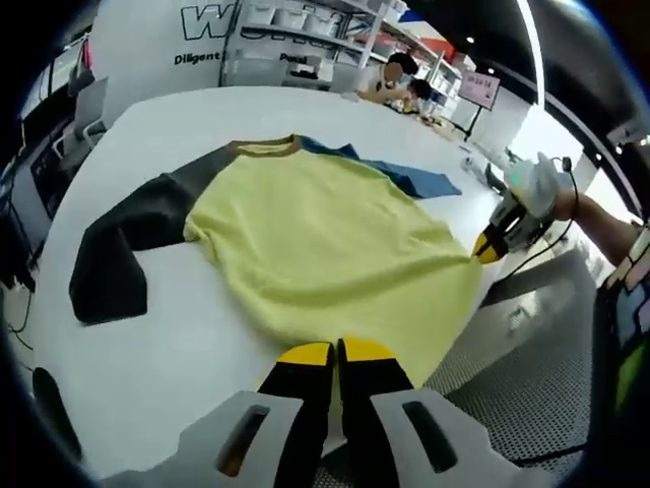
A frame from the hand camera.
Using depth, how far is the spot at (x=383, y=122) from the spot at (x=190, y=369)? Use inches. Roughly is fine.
37 inches.
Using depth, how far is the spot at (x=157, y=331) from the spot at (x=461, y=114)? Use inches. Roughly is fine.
213 inches.
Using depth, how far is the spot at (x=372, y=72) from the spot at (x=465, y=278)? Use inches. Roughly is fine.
64 inches.
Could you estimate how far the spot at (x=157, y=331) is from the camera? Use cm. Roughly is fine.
12 centimeters.
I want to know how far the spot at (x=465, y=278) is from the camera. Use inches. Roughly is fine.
10 inches.
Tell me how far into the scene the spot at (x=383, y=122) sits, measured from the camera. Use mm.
776 millimeters.
